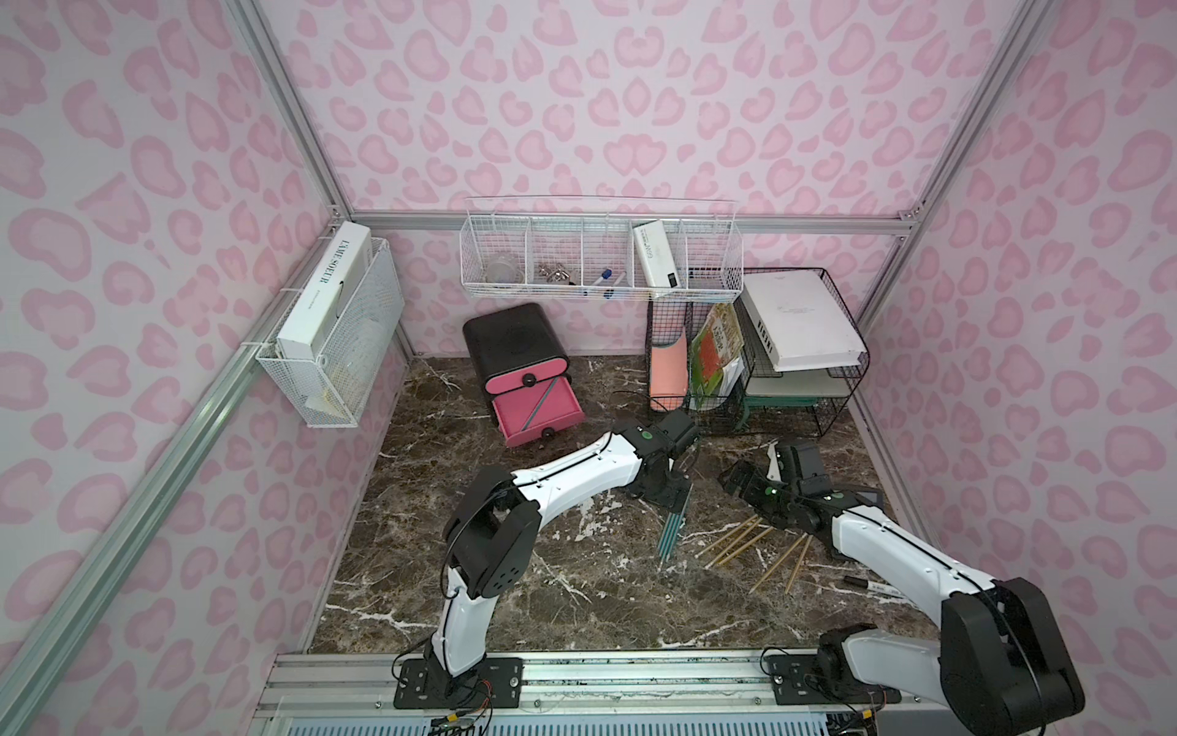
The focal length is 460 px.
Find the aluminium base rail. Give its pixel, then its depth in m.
(365, 686), 0.763 m
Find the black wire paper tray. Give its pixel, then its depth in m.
(829, 389), 0.923 m
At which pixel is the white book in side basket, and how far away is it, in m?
(319, 310), 0.694 m
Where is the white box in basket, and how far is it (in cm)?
(658, 261), 93.5 cm
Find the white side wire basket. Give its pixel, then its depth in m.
(333, 389), 0.738 m
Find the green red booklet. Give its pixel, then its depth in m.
(718, 351), 1.034 m
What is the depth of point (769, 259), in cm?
106.6
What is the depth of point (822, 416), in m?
1.113
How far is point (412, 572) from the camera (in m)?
0.873
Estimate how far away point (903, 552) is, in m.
0.520
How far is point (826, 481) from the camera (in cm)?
69.2
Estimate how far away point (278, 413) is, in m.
0.796
